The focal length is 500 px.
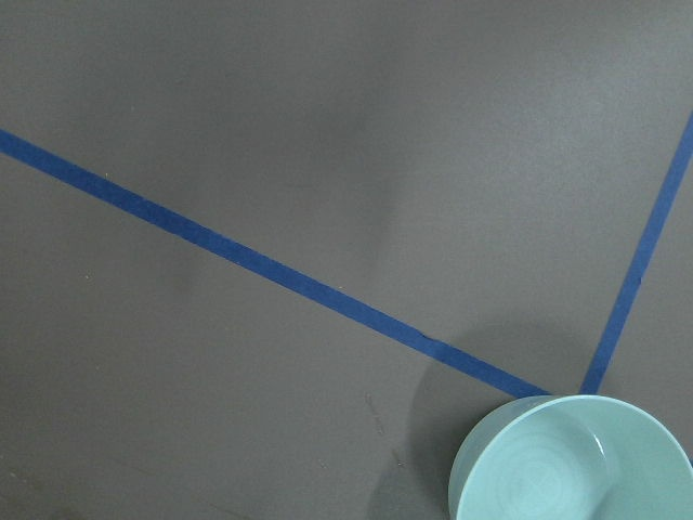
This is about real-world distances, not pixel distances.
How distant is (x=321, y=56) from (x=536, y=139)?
0.12 meters

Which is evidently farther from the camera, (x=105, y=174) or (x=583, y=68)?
(x=583, y=68)

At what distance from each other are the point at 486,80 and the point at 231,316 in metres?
0.18

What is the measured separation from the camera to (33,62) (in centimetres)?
24.4

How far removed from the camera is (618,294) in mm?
277

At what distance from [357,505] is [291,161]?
180mm

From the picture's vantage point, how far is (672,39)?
28.3 cm

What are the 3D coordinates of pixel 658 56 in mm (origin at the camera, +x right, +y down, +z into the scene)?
(176, -116, 282)

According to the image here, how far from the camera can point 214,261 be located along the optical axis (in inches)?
9.92

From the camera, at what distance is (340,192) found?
0.26m

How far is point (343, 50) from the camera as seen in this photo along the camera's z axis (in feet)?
0.86

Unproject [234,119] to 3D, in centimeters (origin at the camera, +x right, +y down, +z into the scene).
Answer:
(-5.7, -7.2, 25.4)

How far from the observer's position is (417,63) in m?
0.27

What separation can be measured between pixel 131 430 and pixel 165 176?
0.13m

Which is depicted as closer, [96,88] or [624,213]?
[96,88]

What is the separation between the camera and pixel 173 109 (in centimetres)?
25.1

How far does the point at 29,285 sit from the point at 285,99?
0.15m

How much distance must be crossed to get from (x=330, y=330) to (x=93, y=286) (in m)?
0.12

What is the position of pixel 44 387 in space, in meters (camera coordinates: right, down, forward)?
(-0.145, 0.060, 0.242)

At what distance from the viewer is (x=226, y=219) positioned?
25.3 cm
